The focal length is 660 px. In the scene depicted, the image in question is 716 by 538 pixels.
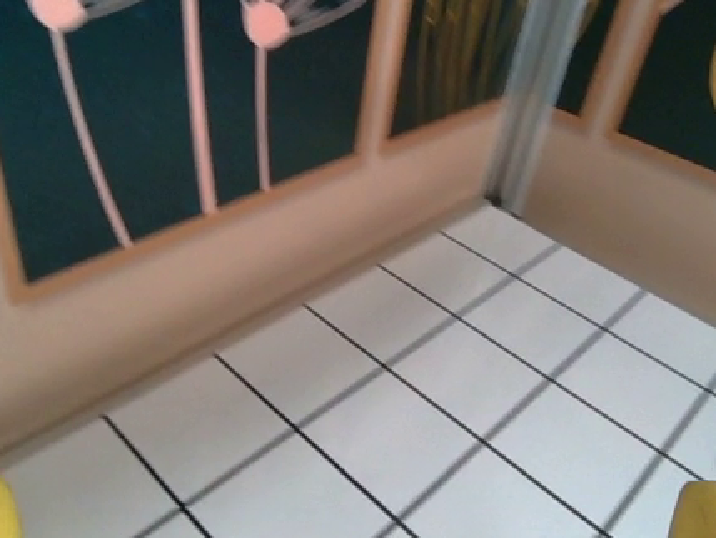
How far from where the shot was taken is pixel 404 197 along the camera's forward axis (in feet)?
2.315

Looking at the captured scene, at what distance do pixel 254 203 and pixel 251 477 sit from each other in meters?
0.212

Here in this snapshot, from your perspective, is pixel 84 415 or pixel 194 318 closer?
pixel 84 415

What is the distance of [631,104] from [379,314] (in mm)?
364

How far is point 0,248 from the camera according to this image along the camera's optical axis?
381mm

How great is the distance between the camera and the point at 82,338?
0.458 metres

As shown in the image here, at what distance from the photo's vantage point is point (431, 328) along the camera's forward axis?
59.7 centimetres

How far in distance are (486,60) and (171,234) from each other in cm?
39.6

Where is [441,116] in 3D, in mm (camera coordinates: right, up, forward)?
(85, 157, 681)

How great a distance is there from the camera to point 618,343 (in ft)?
2.014

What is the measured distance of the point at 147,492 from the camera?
0.430 meters

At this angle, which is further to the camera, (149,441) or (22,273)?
(149,441)

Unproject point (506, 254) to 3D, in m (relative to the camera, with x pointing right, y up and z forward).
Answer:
(0.157, 0.015, 0.707)

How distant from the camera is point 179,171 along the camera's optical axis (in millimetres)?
456

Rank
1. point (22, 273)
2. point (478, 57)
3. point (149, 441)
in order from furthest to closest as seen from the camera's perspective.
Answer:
point (478, 57) → point (149, 441) → point (22, 273)

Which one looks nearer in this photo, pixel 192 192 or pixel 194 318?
pixel 192 192

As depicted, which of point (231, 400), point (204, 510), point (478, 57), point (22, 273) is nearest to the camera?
point (22, 273)

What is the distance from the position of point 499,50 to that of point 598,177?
0.187 meters

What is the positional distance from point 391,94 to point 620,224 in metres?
0.338

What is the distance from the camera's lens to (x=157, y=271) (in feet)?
1.591

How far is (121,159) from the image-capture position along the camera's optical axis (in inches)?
16.30

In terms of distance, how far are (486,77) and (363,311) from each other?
0.979 feet

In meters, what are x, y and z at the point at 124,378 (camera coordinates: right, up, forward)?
(-0.181, -0.085, 0.504)
